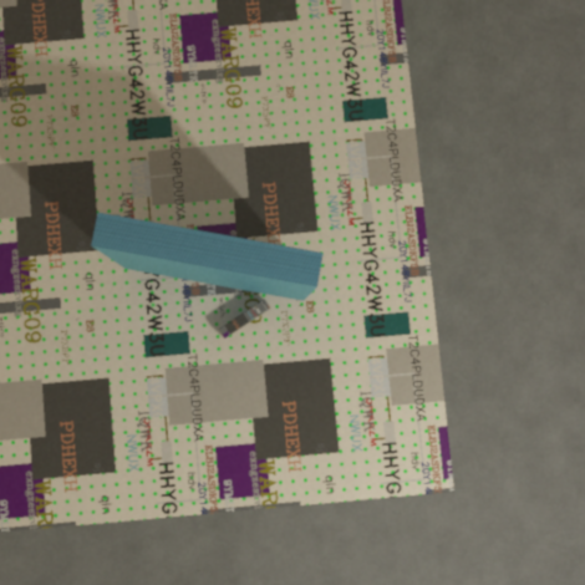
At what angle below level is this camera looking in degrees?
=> 84°
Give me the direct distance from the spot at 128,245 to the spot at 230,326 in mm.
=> 200 mm
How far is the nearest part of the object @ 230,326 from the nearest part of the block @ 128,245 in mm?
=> 7 mm
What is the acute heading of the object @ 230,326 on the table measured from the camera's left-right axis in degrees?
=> 34°
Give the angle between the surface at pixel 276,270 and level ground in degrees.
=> 0°
